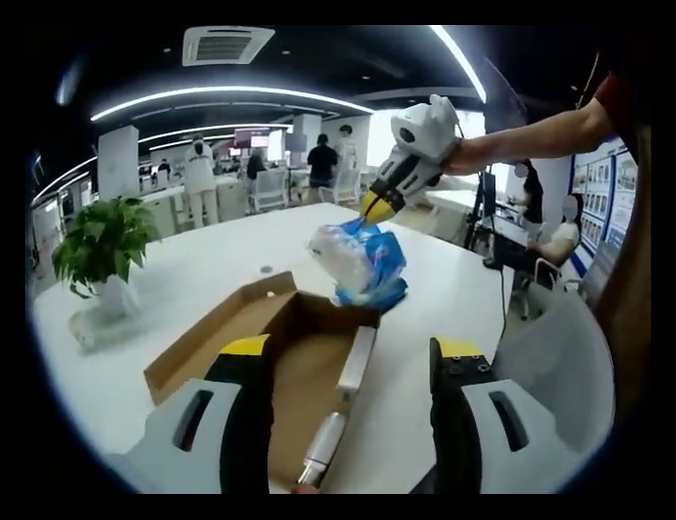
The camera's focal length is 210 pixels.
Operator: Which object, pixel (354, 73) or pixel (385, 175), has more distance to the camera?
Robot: Pixel (354, 73).
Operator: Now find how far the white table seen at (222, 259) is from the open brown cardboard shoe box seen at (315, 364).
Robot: 49.3 centimeters.
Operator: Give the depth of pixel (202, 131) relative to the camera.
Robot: 424.5 centimeters.
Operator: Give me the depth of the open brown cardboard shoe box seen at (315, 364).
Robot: 30.8 centimeters.
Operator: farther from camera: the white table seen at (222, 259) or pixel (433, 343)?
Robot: The white table seen at (222, 259).
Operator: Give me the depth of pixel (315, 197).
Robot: 328.1 centimeters.
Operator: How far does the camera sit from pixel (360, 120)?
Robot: 558.6 centimeters.
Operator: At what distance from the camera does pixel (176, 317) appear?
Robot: 34.2 centimeters.
